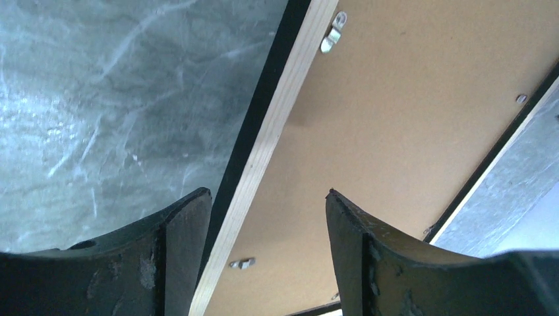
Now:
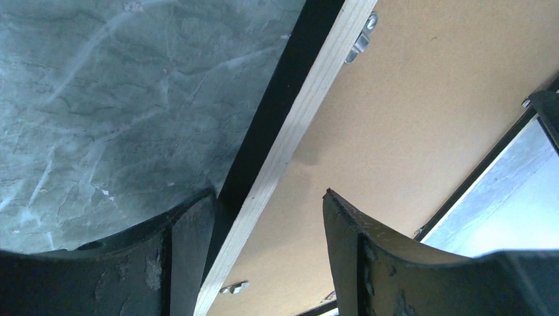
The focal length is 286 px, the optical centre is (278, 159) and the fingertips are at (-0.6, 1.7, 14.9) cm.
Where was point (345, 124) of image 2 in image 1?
[330, 107]
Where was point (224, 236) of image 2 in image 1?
[228, 201]
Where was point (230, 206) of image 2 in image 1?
[234, 174]
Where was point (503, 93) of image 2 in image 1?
[491, 88]
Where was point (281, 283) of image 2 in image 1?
[288, 267]
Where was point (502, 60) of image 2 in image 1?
[480, 56]
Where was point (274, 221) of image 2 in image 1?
[275, 197]
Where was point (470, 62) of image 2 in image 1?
[446, 56]
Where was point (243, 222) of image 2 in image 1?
[246, 187]
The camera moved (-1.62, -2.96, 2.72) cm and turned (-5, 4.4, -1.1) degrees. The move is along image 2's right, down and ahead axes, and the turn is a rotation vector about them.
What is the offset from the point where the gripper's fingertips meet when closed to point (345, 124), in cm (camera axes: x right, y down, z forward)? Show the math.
Match in image 1: (330, 107)
Lens distortion: small
Without the rotation = (330, 107) rotated by (5, -4.4, 1.1) degrees = (310, 82)
Shift in y = 82 - 124 = -42 px
Pixels from centre = 82 - 159 = -77 px
Depth = (focal length * move down - pixels from centre * move ahead) / shift = (286 * (-2.96) - (-77) * 2.72) / (-42) = (-846.56 - (-209.44)) / (-42) = -637.12 / (-42) = 15.2 cm
Right of the camera = (x - centre x) * depth / focal length = (345 - 278) * 15.2 / 286 = 3.6 cm
Down from the camera = (y - centre y) * depth / focal length = (124 - 159) * 15.2 / 286 = -1.9 cm
From the fingertips = (right, down, depth) - fingertips = (3.6, -1.9, 15.2) - (-0.6, 1.7, 14.9) = (4.2, -3.6, 0.3) cm
If I closed now, would that point be between the fingertips? no
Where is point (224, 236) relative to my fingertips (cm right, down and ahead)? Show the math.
Match in image 1: (228, 201)
Lens distortion: small
Without the rotation = (228, 201) rotated by (5, -4.4, 1.1) degrees = (205, 175)
Shift in y = 175 - 236 = -61 px
Pixels from centre = 175 - 159 = 16 px
Depth = (focal length * move down - pixels from centre * move ahead) / shift = (286 * (-2.96) - 16 * 2.72) / (-61) = (-846.56 - 43.52) / (-61) = -890.08 / (-61) = 14.6 cm
Right of the camera = (x - centre x) * depth / focal length = (224 - 278) * 14.6 / 286 = -2.8 cm
Down from the camera = (y - centre y) * depth / focal length = (236 - 159) * 14.6 / 286 = 3.9 cm
From the fingertips = (right, down, depth) - fingertips = (-2.8, 3.9, 14.6) - (-0.6, 1.7, 14.9) = (-2.2, 2.2, -0.3) cm
If I closed now, would that point be between the fingertips? maybe
